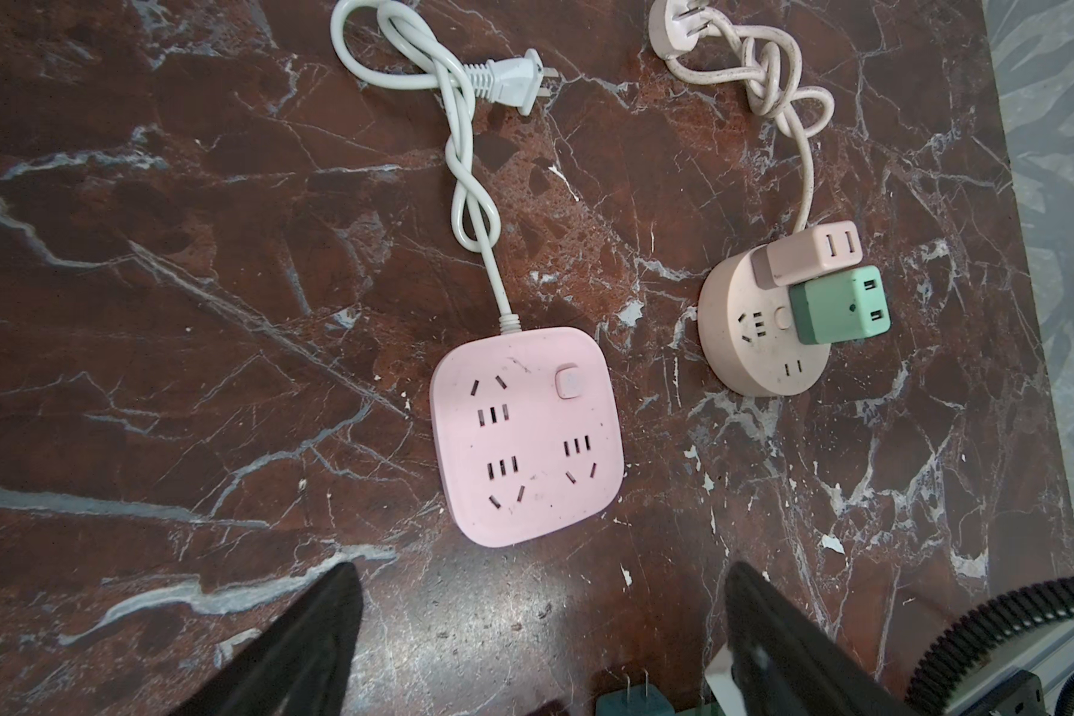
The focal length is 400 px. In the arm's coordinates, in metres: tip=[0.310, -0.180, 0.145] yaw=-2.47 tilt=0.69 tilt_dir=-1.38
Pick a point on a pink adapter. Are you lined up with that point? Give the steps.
Pink adapter: pixel (526, 423)
Spot straight below the gripper: (459, 502)
Error right in the picture ~ 0.033 m
Error up in the picture ~ 0.035 m
Picture right, in the arm's axes = (cos(yaw), sin(yaw)) = (cos(-2.47), sin(-2.47)) = (-0.783, -0.622)
Picture up, in the arm's axes = (-sin(yaw), cos(yaw)) = (0.622, -0.783)
Move = error right * picture right + error up * picture up = 0.033 * (-0.783, -0.622) + 0.035 * (0.622, -0.783) = (-0.004, -0.048) m
New position = tip + move = (0.310, -0.180) + (-0.004, -0.048) = (0.306, -0.228) m
Distance to move = sqrt((-0.004)**2 + (-0.048)**2) = 0.048 m
Lined up (within 0.02 m)? 0.048 >= 0.02, so no
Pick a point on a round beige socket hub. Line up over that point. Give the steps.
Round beige socket hub: pixel (761, 360)
Spot straight below the gripper: (459, 502)
Error right in the picture ~ 0.198 m
Error up in the picture ~ 0.072 m
Picture right, in the arm's axes = (cos(yaw), sin(yaw)) = (cos(-2.47), sin(-2.47)) = (-0.783, -0.622)
Picture up, in the arm's axes = (-sin(yaw), cos(yaw)) = (0.622, -0.783)
Move = error right * picture right + error up * picture up = 0.198 * (-0.783, -0.622) + 0.072 * (0.622, -0.783) = (-0.110, -0.180) m
New position = tip + move = (0.310, -0.180) + (-0.110, -0.180) = (0.200, -0.360) m
Distance to move = sqrt((-0.110)**2 + (-0.180)**2) = 0.211 m
Lined up before the move (within 0.02 m)? 0.211 >= 0.02, so no
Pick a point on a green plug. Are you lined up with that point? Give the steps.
Green plug: pixel (837, 303)
Spot straight below the gripper: (459, 502)
Error right in the picture ~ 0.228 m
Error up in the picture ~ 0.104 m
Picture right, in the arm's axes = (cos(yaw), sin(yaw)) = (cos(-2.47), sin(-2.47)) = (-0.783, -0.622)
Picture up, in the arm's axes = (-sin(yaw), cos(yaw)) = (0.622, -0.783)
Move = error right * picture right + error up * picture up = 0.228 * (-0.783, -0.622) + 0.104 * (0.622, -0.783) = (-0.114, -0.223) m
New position = tip + move = (0.310, -0.180) + (-0.114, -0.223) = (0.196, -0.403) m
Distance to move = sqrt((-0.114)**2 + (-0.223)**2) = 0.250 m
Lined up (within 0.02 m)? 0.250 >= 0.02, so no
